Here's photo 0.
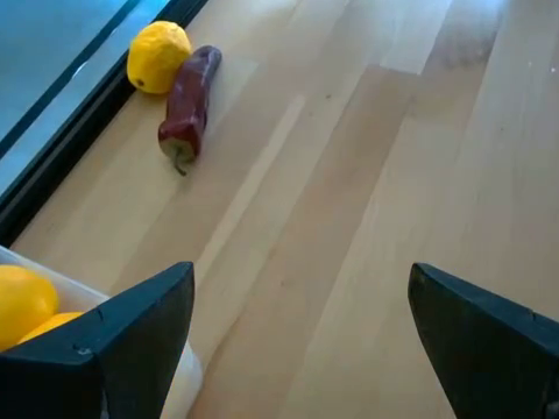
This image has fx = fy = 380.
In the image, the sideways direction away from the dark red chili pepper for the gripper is right.
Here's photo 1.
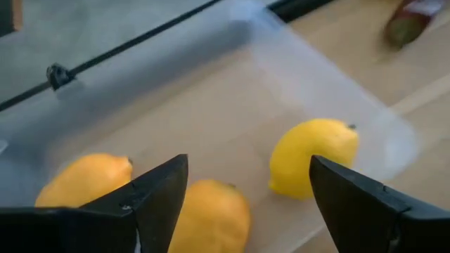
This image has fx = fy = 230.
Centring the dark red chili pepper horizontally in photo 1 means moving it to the left.
